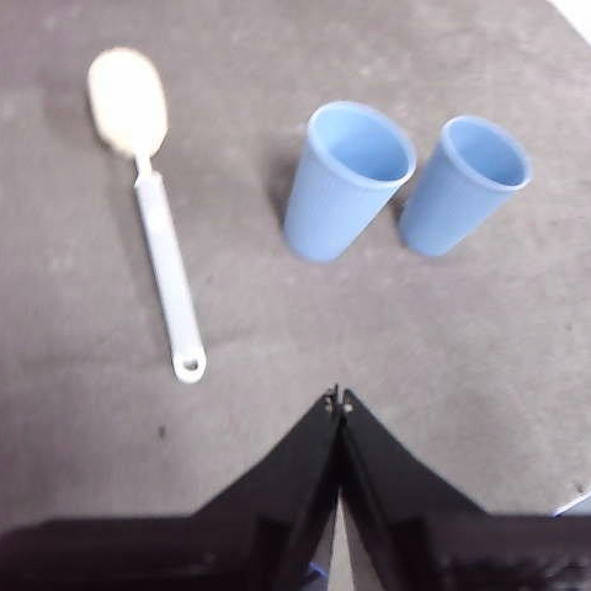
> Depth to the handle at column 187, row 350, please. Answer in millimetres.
373 mm
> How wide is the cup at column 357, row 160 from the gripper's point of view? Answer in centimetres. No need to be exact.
7 cm
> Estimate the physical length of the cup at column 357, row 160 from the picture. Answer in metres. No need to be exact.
0.12 m
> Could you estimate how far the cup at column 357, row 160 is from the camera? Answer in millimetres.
461 mm
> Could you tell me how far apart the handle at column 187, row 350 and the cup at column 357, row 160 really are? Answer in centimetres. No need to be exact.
21 cm
